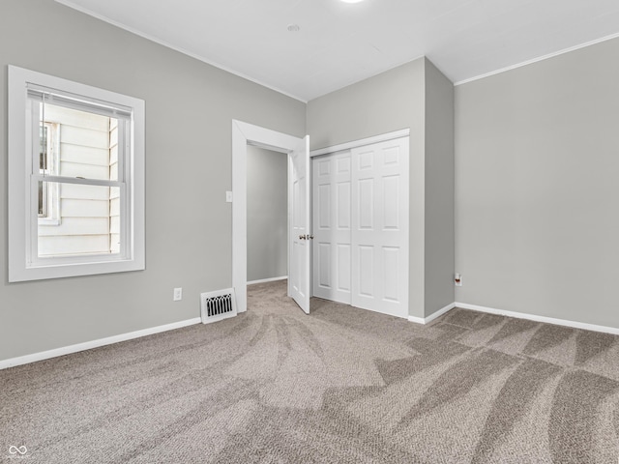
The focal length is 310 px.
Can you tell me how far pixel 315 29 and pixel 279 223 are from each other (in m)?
3.60

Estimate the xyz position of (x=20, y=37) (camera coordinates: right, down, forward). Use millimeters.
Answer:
(-2054, -1387, 2221)

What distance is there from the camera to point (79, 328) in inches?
97.4

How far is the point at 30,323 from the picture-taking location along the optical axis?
7.43 ft

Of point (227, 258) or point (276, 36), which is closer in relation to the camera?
point (276, 36)

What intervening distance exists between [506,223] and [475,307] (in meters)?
1.03

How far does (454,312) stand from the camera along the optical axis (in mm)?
3584

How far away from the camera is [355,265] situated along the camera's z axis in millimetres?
3854

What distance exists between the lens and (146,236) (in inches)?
112

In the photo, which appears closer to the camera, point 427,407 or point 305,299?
point 427,407

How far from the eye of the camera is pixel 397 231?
3.45 metres

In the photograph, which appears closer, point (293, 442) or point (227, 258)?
point (293, 442)

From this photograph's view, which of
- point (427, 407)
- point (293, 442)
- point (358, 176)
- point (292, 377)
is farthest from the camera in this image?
point (358, 176)

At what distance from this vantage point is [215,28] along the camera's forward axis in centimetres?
273

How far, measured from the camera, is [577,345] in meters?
2.62

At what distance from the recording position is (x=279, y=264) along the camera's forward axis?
5.86m

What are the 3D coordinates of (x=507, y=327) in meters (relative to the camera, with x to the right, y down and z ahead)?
(1.96, 0.94, 3.09)

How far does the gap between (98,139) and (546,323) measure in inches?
182

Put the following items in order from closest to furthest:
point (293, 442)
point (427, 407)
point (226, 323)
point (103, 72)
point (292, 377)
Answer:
1. point (293, 442)
2. point (427, 407)
3. point (292, 377)
4. point (103, 72)
5. point (226, 323)

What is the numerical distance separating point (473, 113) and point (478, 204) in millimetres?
1067

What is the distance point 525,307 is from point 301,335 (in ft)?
8.03

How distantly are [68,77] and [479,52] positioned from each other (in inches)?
145

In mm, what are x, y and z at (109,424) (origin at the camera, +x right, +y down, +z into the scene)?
(-1015, 981, 1587)
